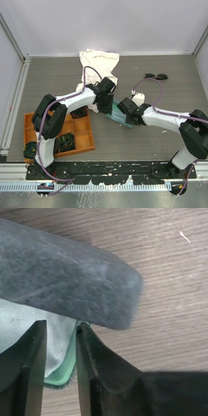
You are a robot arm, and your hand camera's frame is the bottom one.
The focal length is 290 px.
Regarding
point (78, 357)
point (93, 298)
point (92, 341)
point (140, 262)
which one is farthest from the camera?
point (140, 262)

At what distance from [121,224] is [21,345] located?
0.085 m

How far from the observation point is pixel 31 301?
74 mm

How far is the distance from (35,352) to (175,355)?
0.101m

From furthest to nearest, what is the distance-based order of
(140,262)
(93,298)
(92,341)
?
1. (140,262)
2. (92,341)
3. (93,298)

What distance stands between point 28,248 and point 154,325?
0.386 feet

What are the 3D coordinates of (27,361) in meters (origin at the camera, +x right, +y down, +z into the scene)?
(-0.025, 0.016, 0.093)

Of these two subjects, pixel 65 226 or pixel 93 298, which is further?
pixel 65 226

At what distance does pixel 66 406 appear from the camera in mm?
187

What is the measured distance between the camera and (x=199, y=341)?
182 mm

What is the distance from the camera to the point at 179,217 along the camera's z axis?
0.511 ft

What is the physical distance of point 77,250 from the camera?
2.99 inches

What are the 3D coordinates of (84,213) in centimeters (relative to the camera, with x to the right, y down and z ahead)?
(-1.0, -5.2, 14.9)

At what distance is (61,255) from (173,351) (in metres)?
0.129

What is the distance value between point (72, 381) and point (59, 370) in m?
0.019

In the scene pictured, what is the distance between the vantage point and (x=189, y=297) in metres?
0.172

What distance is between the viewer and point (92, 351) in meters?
0.104

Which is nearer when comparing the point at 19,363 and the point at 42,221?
the point at 19,363

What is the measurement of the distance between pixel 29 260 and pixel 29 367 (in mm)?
40

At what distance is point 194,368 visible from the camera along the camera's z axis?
188 mm

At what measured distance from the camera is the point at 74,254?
0.072 metres

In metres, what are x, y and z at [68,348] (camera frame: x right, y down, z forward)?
(-0.021, 0.021, 0.169)

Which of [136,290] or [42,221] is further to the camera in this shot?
[42,221]
